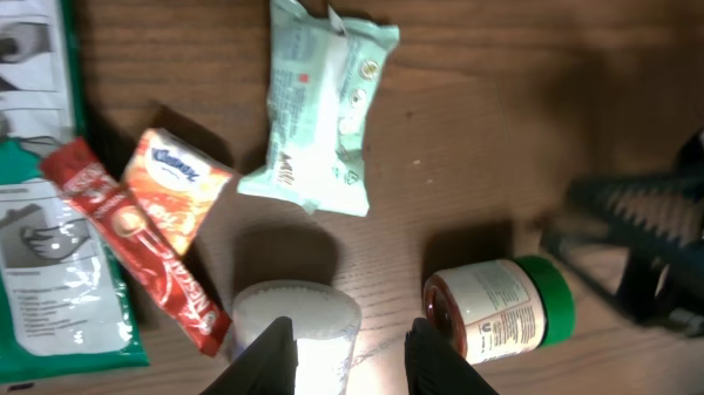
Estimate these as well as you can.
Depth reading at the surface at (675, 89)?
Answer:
approximately 0.323 meters
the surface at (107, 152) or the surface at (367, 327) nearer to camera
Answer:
the surface at (107, 152)
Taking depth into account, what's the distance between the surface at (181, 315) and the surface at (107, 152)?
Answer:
approximately 0.114 meters
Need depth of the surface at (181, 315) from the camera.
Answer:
approximately 0.238 meters
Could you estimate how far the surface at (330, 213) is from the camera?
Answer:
approximately 0.277 meters
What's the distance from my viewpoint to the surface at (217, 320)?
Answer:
approximately 0.254 meters
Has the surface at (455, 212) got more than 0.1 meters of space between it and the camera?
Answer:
yes
